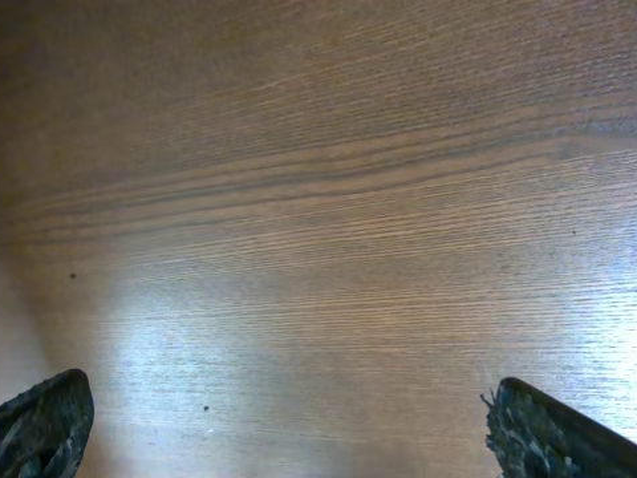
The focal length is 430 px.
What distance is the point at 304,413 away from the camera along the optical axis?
0.31 metres

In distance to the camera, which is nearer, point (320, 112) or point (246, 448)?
point (320, 112)

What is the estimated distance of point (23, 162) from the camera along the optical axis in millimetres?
308

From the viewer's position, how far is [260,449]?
0.34m

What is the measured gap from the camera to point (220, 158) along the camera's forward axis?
0.858 feet

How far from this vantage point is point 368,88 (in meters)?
0.23

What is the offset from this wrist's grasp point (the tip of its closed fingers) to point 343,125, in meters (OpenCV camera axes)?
(0.018, -0.096, 0.140)

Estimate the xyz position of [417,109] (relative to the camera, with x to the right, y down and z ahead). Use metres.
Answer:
(0.050, -0.066, 0.222)

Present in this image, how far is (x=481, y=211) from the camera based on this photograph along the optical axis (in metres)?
0.23

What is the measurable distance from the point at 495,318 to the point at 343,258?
92 mm

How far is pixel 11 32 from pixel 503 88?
12.06 inches

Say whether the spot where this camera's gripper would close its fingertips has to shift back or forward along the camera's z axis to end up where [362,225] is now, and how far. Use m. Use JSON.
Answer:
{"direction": "forward", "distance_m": 0.156}

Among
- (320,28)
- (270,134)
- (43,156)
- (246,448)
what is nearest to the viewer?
(320,28)

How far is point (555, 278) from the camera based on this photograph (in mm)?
232

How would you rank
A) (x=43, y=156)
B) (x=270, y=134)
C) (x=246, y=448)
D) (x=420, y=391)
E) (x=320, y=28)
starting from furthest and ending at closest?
(x=246, y=448) → (x=43, y=156) → (x=420, y=391) → (x=270, y=134) → (x=320, y=28)

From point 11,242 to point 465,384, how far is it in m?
0.36

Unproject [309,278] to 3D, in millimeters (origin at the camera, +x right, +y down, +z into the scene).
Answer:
(-6, 25, 273)

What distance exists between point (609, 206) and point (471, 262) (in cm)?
6.9

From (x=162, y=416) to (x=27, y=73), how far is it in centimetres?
28.3

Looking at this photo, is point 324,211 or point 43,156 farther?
point 43,156

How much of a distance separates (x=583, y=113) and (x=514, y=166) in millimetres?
36

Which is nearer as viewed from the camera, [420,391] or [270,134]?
[270,134]

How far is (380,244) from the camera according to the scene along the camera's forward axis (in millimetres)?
252

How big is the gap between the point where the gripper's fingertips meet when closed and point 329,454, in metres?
0.26

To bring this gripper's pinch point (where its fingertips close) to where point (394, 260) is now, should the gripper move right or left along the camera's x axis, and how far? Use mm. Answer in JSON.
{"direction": "right", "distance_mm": 49}

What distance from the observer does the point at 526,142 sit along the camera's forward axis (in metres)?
0.21

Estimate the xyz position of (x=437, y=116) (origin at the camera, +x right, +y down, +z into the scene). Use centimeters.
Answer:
(6.0, -6.2, 22.0)
